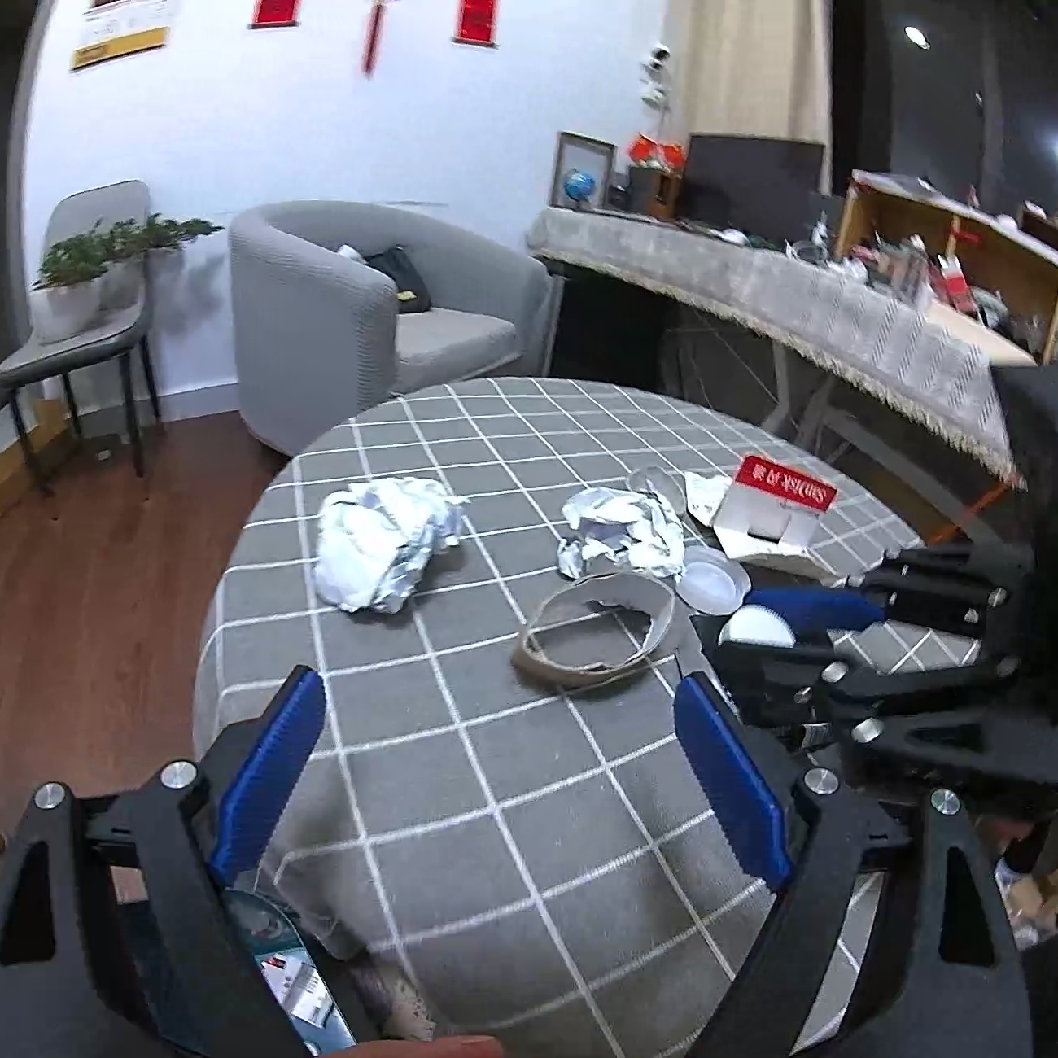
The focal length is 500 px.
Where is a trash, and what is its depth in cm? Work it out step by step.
Location: (380, 531)
Edges: (384, 612), (395, 478)
Span in the image = sqrt((395 - 384)^2 + (612 - 478)^2) = 134 px
Real span ≈ 5.4 cm
Depth = focal length * real span / span in the image = 500 * 5.4 / 134 = 20.1 cm
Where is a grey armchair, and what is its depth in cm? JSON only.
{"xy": [321, 339], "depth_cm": 82.7}
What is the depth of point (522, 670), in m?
0.182
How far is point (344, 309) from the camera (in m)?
0.758
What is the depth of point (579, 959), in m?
0.099
